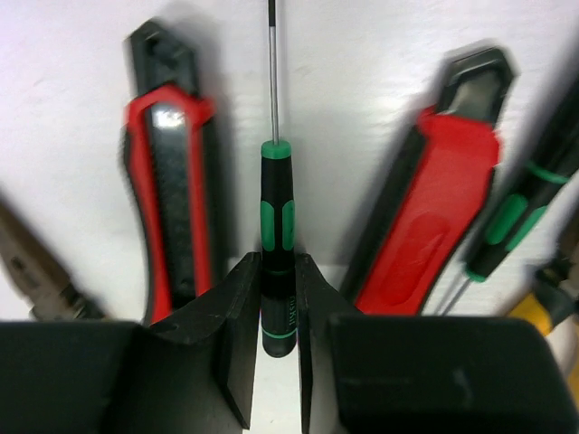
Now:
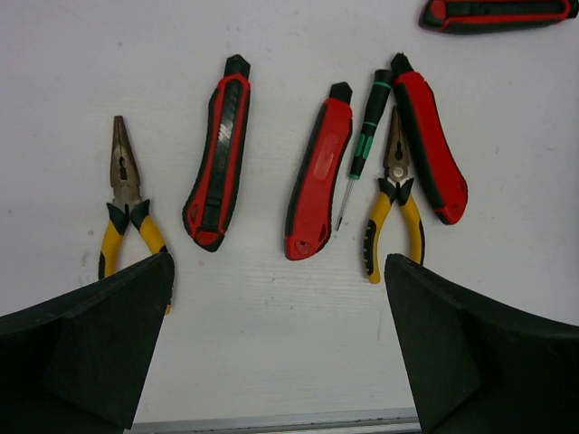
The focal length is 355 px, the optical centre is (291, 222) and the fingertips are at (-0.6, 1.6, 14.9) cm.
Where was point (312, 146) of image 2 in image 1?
[374, 247]
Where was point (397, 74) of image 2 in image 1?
out of view
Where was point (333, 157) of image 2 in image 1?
[425, 269]
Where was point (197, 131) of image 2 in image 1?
[127, 209]
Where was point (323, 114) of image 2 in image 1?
[412, 164]
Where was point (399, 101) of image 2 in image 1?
out of view
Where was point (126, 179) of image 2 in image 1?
[37, 287]
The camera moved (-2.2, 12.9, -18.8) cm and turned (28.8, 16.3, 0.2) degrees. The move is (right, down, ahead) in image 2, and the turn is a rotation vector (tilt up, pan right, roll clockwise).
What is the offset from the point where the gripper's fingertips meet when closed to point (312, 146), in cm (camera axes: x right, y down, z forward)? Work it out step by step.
Same point in image 1: (374, 247)
Lens distortion: small
Corrected for the turn = (374, 247) rotated by (-28.8, -16.3, -0.2) degrees = (275, 448)
Shift in y = 448 - 146 = 302 px
Pixels from centre = 448 - 222 = 226 px
Depth = (focal length · move down - pixels from centre · move ahead) / shift = (355 · 12.9 - 226 · (-18.8)) / 302 = (4579.5 - (-4248.8)) / 302 = 8828.3 / 302 = 29.2 cm
Right of the camera = (x - centre x) · depth / focal length = (312 - 291) · 29.2 / 355 = 1.7 cm
Down from the camera = (y - centre y) · depth / focal length = (146 - 222) · 29.2 / 355 = -6.3 cm
From the fingertips = (right, down, depth) - fingertips = (1.7, -6.3, 29.2) - (-0.6, 1.6, 14.9) = (2.3, -7.9, 14.3) cm
Between the fingers? no
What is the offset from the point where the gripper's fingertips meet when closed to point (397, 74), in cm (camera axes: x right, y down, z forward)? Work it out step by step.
Same point in image 1: out of view, so can't triangulate
Depth ≈ 30.8 cm
Right of the camera ≈ 9.3 cm
Down from the camera ≈ -13.0 cm
From the fingertips = (right, down, depth) - fingertips = (9.3, -13.0, 30.8) - (-0.6, 1.6, 14.9) = (9.9, -14.6, 15.9) cm
Between the fingers? no
